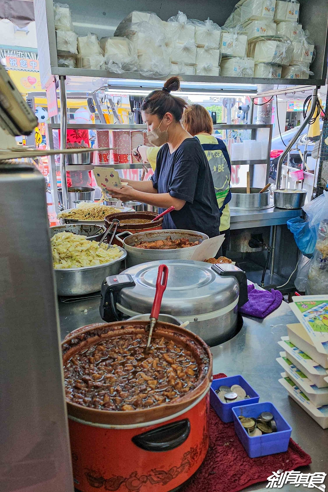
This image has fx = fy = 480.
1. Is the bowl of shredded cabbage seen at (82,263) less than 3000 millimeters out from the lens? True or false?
true
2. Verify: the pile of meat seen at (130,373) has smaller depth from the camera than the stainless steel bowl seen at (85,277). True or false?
true
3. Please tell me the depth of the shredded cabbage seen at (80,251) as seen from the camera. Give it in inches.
about 73.3 inches
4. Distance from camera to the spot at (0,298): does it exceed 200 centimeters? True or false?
false
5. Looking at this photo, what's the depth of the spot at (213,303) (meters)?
about 1.435 meters
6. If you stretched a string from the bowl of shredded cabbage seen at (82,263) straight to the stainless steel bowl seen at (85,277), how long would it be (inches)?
about 2.7 inches
